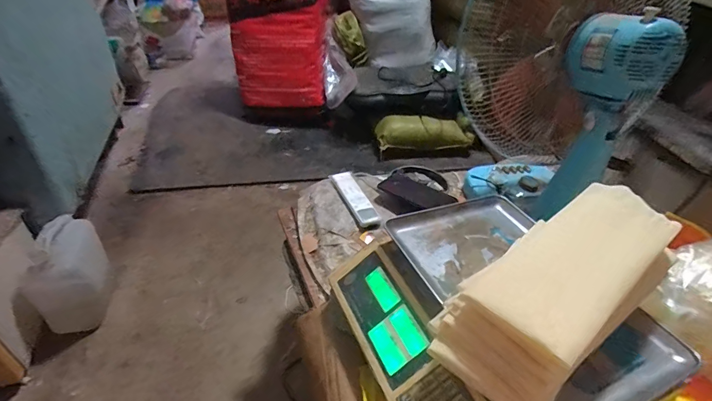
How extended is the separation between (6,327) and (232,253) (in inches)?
22.83

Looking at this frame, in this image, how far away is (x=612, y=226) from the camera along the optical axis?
0.42 metres

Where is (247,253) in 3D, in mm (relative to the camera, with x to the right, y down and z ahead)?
(-367, 178, 1306)

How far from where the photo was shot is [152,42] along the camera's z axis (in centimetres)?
231.7

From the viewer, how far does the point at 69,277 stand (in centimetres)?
88.4

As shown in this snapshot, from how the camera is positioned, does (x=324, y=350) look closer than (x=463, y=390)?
No

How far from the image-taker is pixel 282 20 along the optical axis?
175.3 centimetres

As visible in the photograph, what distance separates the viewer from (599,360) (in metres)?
0.43

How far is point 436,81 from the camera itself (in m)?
1.81

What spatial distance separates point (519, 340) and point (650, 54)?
0.45m

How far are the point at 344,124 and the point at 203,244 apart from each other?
2.836 ft

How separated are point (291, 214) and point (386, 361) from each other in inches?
16.29

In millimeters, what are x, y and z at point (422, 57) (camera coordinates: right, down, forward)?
(326, -701, 1906)

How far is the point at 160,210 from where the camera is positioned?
55.79 inches

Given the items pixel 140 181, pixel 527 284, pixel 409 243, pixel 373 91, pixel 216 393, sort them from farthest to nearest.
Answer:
pixel 373 91 → pixel 140 181 → pixel 216 393 → pixel 409 243 → pixel 527 284

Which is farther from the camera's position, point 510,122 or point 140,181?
point 140,181

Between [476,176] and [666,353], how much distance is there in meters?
0.48

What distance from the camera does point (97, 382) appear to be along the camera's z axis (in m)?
0.93

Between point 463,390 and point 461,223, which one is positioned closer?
point 463,390

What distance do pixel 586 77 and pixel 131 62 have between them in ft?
7.85

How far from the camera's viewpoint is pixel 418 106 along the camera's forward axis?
172.8cm

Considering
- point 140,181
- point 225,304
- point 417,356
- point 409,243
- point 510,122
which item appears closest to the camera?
point 417,356

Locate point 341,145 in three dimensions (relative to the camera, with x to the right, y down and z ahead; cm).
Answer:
(-7.0, -26.2, 184.8)
